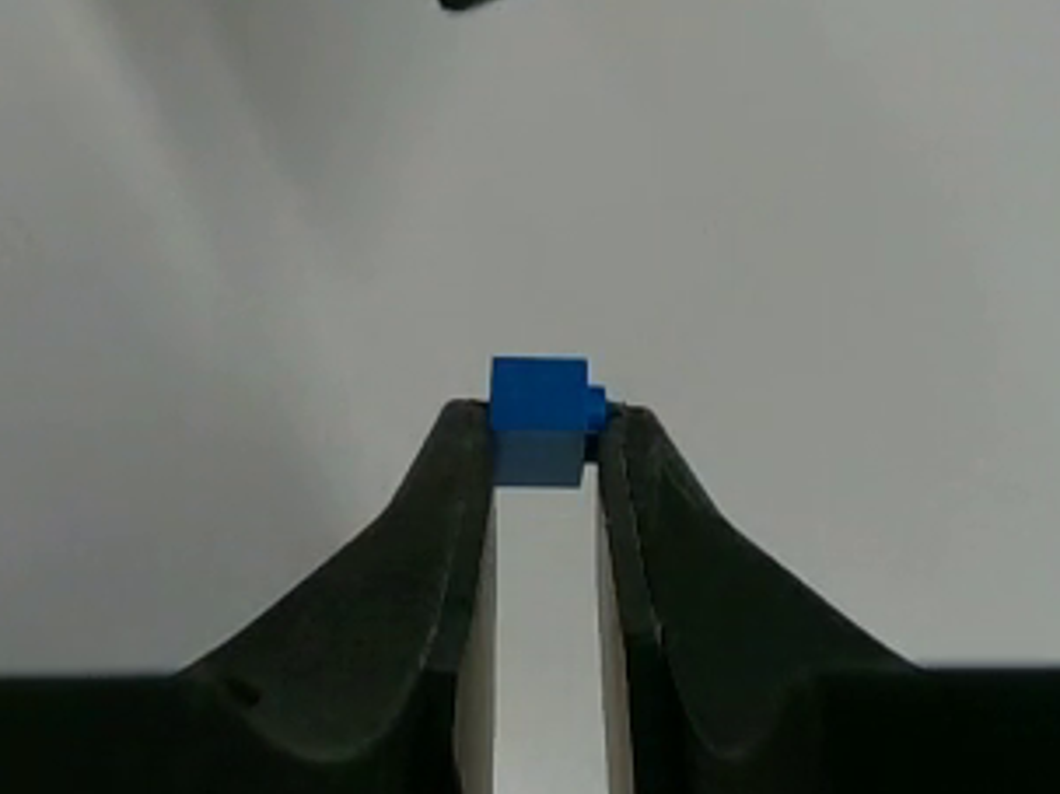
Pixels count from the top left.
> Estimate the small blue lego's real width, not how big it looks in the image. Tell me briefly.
Somewhere near 1.1 cm.
